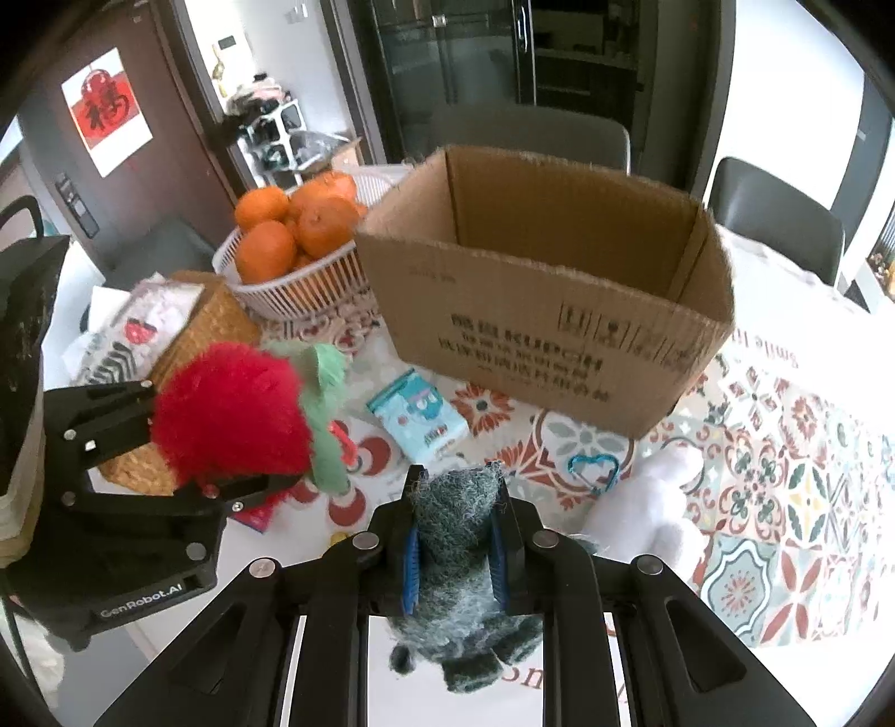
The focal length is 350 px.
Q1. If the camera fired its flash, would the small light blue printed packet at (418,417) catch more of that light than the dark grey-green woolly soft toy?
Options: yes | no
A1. no

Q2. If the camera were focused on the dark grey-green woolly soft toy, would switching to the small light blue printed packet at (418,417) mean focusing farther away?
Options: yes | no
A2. yes

